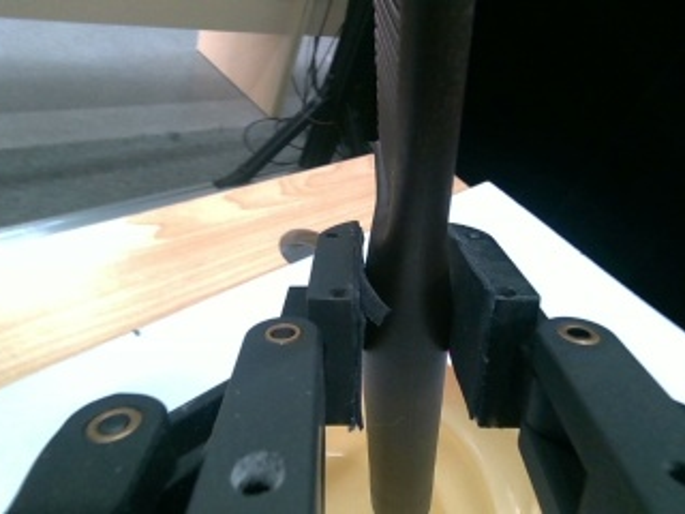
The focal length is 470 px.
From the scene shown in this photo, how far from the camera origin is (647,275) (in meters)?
1.001

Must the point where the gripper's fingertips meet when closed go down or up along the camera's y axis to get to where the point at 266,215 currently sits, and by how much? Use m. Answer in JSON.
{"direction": "up", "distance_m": 0.036}

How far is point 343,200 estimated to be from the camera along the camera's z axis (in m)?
0.434

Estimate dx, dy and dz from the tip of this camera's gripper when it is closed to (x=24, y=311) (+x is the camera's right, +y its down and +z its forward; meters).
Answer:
(-0.187, 0.028, 0.146)

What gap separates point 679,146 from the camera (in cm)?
91.1

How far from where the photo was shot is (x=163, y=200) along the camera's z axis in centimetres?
134.7

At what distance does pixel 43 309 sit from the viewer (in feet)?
0.859

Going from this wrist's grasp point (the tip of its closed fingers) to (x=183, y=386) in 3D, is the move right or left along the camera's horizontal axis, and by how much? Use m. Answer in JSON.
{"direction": "left", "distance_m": 0.092}

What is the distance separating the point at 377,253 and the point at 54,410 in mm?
191

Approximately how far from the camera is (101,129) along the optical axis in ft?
4.875

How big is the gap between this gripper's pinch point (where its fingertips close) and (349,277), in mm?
27

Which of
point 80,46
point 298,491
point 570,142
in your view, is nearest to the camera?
point 298,491

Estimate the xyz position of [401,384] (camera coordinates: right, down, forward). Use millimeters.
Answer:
(12, 27, 98)

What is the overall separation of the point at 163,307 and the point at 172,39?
2.169 m

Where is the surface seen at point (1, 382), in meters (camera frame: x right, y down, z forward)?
(-0.166, 0.061, 0.228)

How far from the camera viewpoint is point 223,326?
267 millimetres

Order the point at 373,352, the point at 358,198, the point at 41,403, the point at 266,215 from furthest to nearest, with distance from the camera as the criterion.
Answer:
1. the point at 358,198
2. the point at 266,215
3. the point at 41,403
4. the point at 373,352

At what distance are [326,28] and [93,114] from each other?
93.3 centimetres

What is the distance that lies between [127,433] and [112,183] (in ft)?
4.736

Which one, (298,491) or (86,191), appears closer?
(298,491)

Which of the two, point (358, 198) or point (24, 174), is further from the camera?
point (24, 174)

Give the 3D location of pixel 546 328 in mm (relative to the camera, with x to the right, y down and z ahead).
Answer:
(33, 12, 74)

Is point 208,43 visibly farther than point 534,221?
Yes

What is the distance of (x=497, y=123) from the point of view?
3.893ft

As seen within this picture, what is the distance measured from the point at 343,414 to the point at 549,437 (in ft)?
0.114

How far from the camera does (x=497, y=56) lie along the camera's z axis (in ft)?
3.742

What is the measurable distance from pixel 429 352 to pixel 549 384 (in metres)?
0.030
